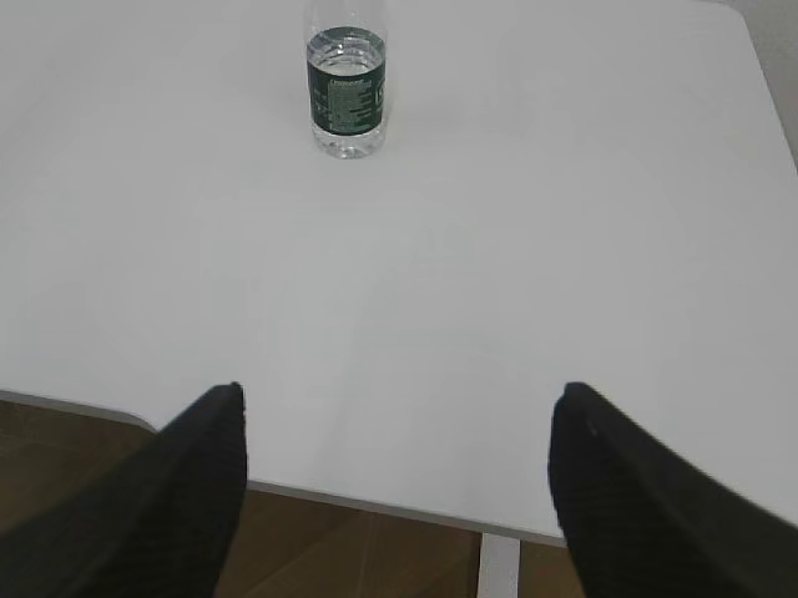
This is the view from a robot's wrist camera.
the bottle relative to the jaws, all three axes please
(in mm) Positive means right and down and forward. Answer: -28, -53, 346
